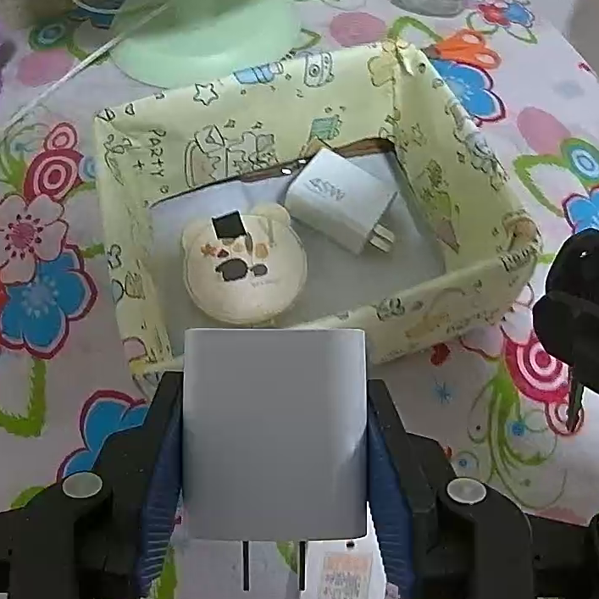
In this shot, the vertical image direction of the white charger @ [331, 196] with respect to the plain white rectangular plastic block @ [274, 402] is up.
toward the plain white rectangular plastic block @ [274, 402], the camera-relative depth direction for the white charger: closer
